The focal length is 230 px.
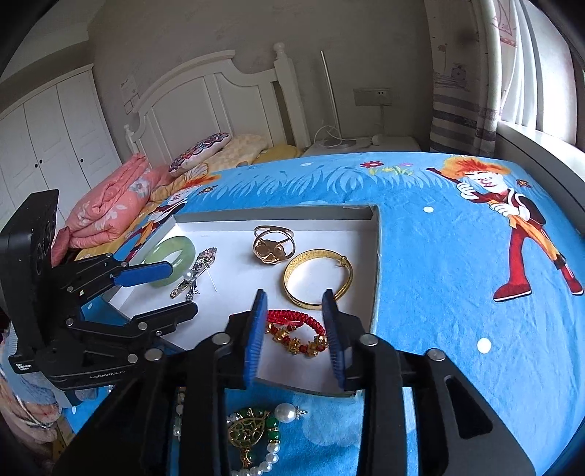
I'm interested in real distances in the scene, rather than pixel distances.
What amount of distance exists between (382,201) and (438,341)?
0.18 meters

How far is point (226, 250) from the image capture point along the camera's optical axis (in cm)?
25.4

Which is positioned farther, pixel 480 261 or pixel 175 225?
pixel 175 225

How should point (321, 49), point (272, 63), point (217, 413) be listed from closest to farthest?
point (217, 413), point (321, 49), point (272, 63)

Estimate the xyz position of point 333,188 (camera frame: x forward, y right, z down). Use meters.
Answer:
(0.317, 0.057, -0.078)

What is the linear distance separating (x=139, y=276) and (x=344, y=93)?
1.09 m

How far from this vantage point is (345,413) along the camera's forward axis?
10.5cm

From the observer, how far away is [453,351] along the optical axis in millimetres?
112

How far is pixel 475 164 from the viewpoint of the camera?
0.29 metres

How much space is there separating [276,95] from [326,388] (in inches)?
46.91

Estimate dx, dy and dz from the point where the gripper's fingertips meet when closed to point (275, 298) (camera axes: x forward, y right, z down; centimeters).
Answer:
(5.7, -1.7, 1.1)

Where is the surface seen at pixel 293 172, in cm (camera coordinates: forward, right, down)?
(39.8, -0.2, -12.7)

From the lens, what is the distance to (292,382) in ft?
0.42

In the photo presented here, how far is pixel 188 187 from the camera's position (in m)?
0.51

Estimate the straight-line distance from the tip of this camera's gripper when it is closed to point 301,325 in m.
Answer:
0.04

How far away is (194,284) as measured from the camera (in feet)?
0.73

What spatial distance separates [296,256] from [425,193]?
19.5 centimetres

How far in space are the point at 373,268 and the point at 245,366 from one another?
144 mm

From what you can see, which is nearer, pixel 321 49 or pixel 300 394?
pixel 300 394

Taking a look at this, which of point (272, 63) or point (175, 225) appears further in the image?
point (272, 63)

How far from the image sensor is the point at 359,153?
0.40m

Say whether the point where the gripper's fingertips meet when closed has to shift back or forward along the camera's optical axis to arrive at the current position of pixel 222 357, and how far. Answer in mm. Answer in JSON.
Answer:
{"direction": "back", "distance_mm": 60}

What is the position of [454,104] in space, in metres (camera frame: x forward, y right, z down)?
(0.503, 0.533, -0.458)

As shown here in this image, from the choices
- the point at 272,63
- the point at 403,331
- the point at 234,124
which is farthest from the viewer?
the point at 234,124

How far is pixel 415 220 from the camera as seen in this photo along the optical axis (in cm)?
22.3

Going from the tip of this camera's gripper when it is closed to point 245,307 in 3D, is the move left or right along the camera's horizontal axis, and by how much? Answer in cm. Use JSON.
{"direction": "left", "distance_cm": 4.3}

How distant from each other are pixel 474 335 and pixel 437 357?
9.7 centimetres
